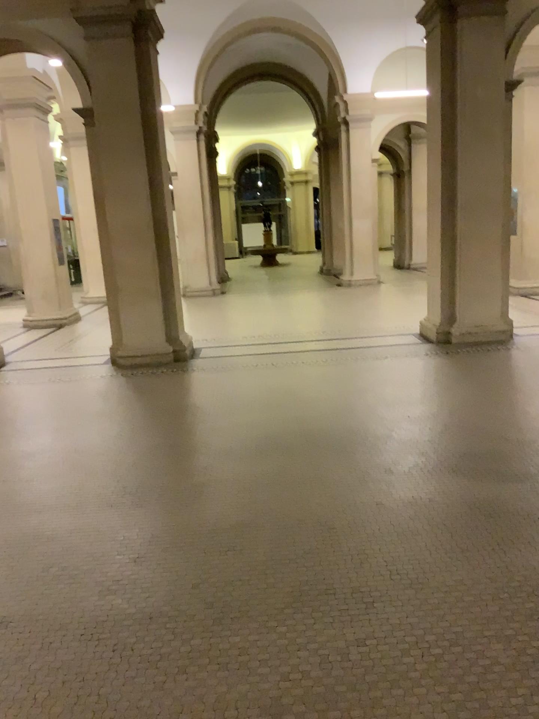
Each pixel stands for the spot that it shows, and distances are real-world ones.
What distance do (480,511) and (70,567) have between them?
7.30ft

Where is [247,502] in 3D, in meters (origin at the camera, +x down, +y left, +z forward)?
(0.92, 0.13, 3.63)

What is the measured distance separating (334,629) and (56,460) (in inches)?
108

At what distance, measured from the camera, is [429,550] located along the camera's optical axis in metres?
2.99

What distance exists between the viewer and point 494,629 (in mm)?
2404

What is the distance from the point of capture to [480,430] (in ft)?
15.0

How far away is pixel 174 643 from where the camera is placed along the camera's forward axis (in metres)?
2.44

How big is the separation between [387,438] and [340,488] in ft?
3.04

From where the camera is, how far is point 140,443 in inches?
185

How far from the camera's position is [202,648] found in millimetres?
2391

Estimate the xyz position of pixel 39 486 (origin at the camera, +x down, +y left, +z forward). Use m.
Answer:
(0.91, 1.55, 4.05)

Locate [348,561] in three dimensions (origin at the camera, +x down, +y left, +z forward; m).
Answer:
(1.03, -0.39, 2.94)

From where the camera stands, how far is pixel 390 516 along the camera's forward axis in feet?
11.0

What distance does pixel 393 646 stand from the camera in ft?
7.69

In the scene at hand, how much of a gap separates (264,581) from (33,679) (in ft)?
3.41

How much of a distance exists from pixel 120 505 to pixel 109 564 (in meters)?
0.67

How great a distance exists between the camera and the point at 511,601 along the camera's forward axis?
2.57 metres
